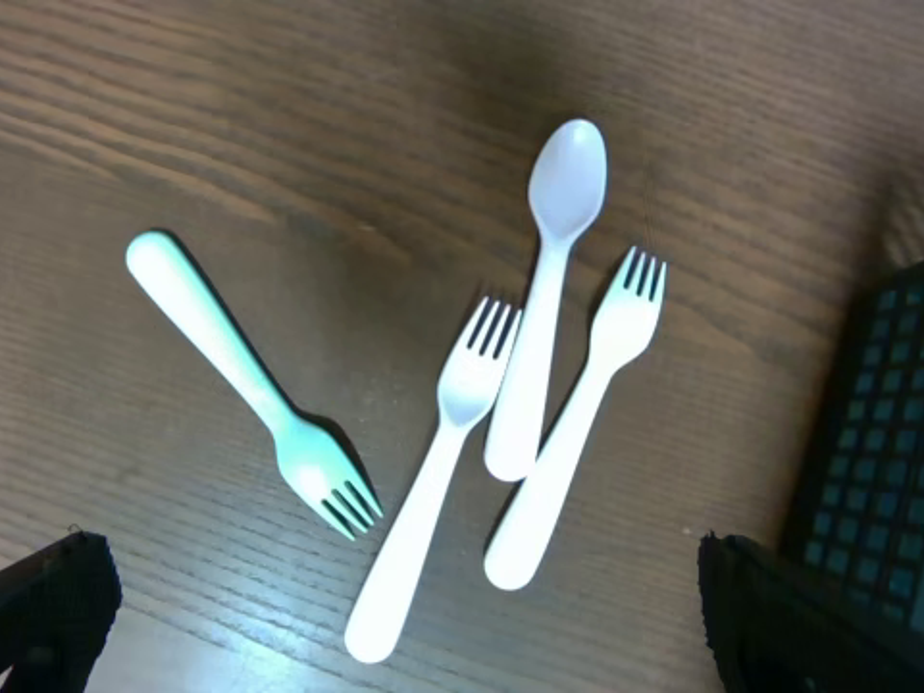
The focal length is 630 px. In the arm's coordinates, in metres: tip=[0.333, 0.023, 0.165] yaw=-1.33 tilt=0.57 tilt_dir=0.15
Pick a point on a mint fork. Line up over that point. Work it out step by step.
Mint fork: pixel (316, 468)
Where the gripper would land: (374, 472)
Error right in the picture ~ -0.023 m
Error up in the picture ~ 0.002 m
Picture right, in the arm's axes = (cos(yaw), sin(yaw)) = (cos(-1.33), sin(-1.33)) = (0.238, -0.971)
Picture up, in the arm's axes = (-sin(yaw), cos(yaw)) = (0.971, 0.238)
Move = error right * picture right + error up * picture up = -0.023 * (0.238, -0.971) + 0.002 * (0.971, 0.238) = (-0.004, 0.023) m
New position = tip + move = (0.333, 0.023) + (-0.004, 0.023) = (0.329, 0.046) m
Distance to move = sqrt((-0.004)**2 + 0.023**2) = 0.023 m
Lined up before the move (within 0.02 m)? 0.023 >= 0.02, so no
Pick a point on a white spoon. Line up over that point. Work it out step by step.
White spoon: pixel (570, 166)
Where the gripper would land: (374, 472)
Error right in the picture ~ 0.084 m
Error up in the picture ~ 0.132 m
Picture right, in the arm's axes = (cos(yaw), sin(yaw)) = (cos(-1.33), sin(-1.33)) = (0.238, -0.971)
Picture up, in the arm's axes = (-sin(yaw), cos(yaw)) = (0.971, 0.238)
Move = error right * picture right + error up * picture up = 0.084 * (0.238, -0.971) + 0.132 * (0.971, 0.238) = (0.148, -0.050) m
New position = tip + move = (0.333, 0.023) + (0.148, -0.050) = (0.481, -0.027) m
Distance to move = sqrt(0.148**2 + (-0.050)**2) = 0.156 m
Lined up before the move (within 0.02 m)? 0.156 >= 0.02, so no
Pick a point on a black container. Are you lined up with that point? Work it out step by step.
Black container: pixel (899, 526)
Where the gripper would land: (374, 472)
Error right in the picture ~ 0.179 m
Error up in the picture ~ -0.014 m
Picture right, in the arm's axes = (cos(yaw), sin(yaw)) = (cos(-1.33), sin(-1.33)) = (0.238, -0.971)
Picture up, in the arm's axes = (-sin(yaw), cos(yaw)) = (0.971, 0.238)
Move = error right * picture right + error up * picture up = 0.179 * (0.238, -0.971) + (-0.014) * (0.971, 0.238) = (0.029, -0.177) m
New position = tip + move = (0.333, 0.023) + (0.029, -0.177) = (0.362, -0.154) m
Distance to move = sqrt(0.029**2 + (-0.177)**2) = 0.179 m
Lined up (within 0.02 m)? 0.179 >= 0.02, so no
